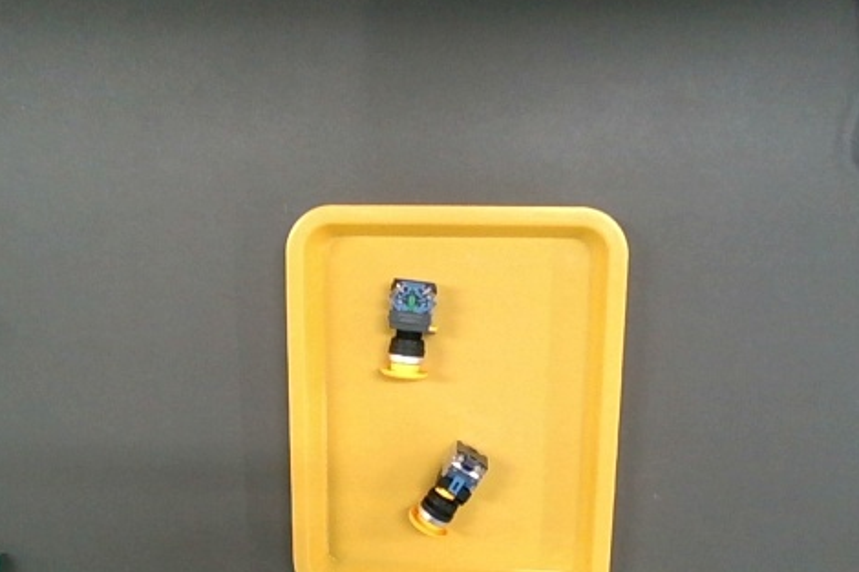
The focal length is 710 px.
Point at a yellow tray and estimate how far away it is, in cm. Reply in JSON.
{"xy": [521, 386], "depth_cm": 58.9}
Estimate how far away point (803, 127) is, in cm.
53.7
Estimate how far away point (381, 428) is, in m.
0.606
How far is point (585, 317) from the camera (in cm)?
57.6
